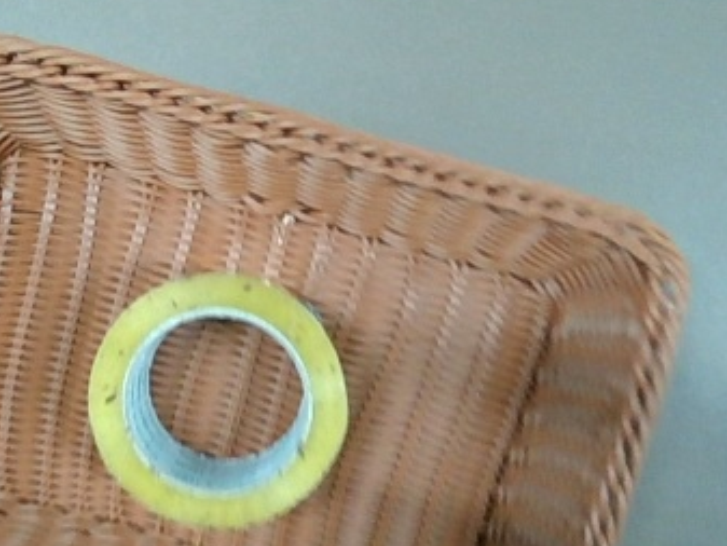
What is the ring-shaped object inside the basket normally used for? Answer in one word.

Sticking

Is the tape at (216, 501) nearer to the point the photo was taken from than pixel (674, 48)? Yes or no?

Yes

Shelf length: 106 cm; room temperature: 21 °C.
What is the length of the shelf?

The shelf is 106 cm long.

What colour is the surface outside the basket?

Bluish grey

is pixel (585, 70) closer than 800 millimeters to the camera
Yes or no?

Yes

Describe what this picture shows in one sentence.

A roll of yellowish tape lies in a brown woven basket on a plain grey surface.

